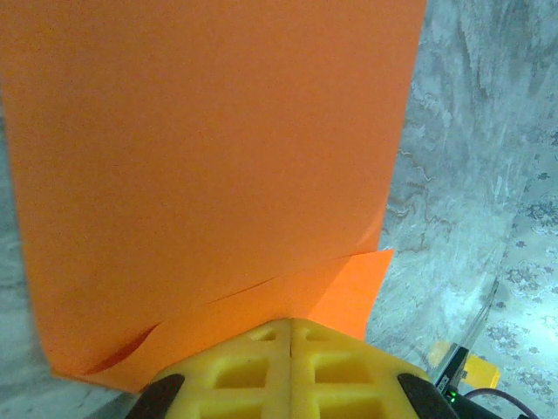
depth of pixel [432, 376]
13.0 in

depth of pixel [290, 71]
2.7 in

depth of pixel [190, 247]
2.5 in

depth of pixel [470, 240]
10.8 in

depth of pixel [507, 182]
13.4 in

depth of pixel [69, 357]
2.0 in

